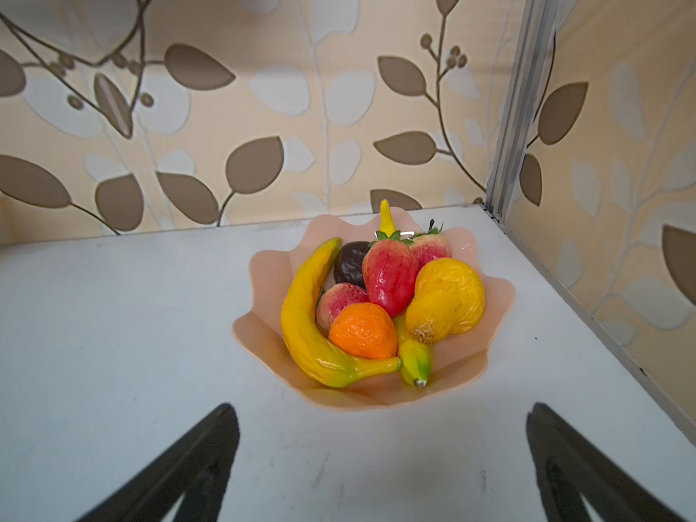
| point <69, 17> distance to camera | 39 cm |
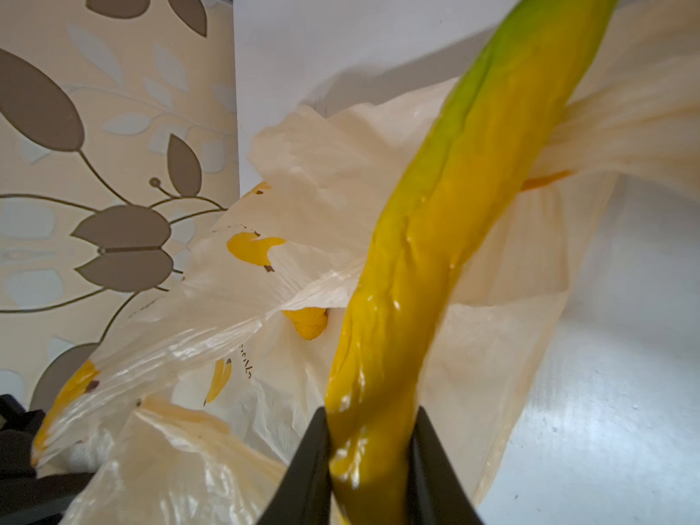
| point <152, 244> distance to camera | 61 cm |
